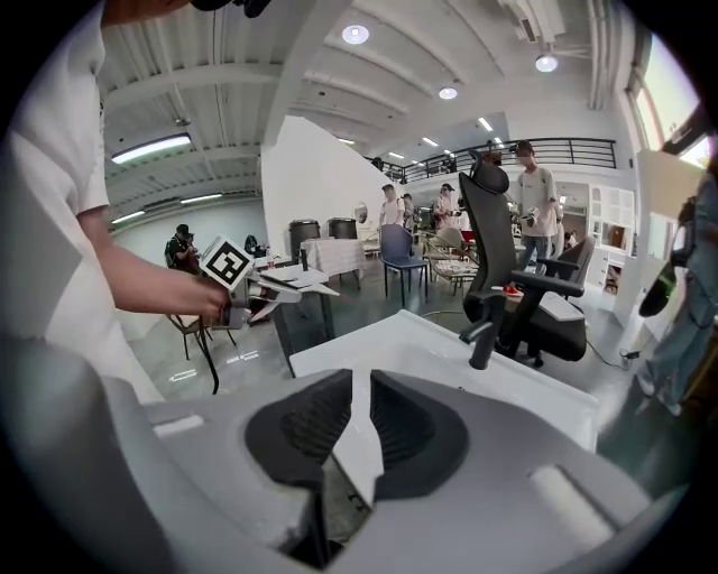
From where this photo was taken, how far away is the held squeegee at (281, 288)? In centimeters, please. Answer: 30.2
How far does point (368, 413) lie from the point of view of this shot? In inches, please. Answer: 10.3
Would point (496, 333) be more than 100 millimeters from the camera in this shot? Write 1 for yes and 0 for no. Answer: 1
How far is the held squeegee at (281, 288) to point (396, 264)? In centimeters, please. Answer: 149.5
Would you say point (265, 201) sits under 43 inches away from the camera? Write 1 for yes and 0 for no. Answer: 0
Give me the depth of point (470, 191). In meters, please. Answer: 0.582
